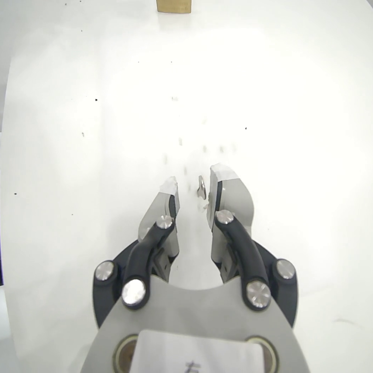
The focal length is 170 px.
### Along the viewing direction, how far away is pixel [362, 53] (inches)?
8 in

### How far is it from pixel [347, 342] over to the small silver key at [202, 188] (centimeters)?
19 cm

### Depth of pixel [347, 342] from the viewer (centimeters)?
13 cm

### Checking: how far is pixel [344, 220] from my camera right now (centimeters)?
15 cm

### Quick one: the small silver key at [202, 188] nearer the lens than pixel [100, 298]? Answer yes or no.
no

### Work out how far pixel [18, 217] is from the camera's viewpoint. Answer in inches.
6 in

